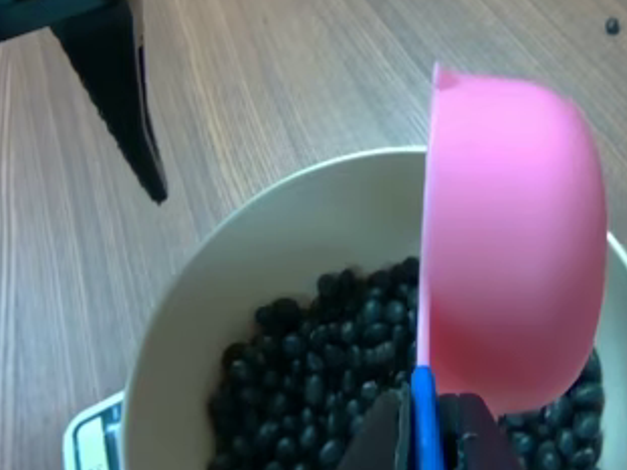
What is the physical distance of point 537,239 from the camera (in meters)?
0.117

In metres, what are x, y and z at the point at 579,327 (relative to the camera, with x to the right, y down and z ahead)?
(0.051, 0.018, 0.121)

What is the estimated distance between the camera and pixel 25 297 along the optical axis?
0.390m

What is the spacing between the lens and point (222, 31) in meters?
0.471

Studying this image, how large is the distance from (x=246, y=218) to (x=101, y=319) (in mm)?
154

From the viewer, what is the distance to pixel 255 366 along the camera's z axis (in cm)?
25.5

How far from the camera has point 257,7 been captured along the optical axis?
0.477m

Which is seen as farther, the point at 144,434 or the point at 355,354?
the point at 355,354

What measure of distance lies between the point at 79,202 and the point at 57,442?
14.2 cm

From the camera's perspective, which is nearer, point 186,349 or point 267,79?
point 186,349

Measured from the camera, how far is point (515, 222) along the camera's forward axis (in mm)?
118

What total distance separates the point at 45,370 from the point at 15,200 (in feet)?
0.403

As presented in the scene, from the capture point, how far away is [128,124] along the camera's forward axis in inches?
8.99

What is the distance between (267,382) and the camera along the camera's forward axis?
0.834ft

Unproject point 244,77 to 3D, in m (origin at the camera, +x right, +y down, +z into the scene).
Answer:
(-0.043, -0.104, 0.440)

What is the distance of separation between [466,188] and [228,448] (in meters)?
0.162

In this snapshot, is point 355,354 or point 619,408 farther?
point 355,354

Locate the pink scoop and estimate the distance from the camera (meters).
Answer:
[511,239], 0.118 meters
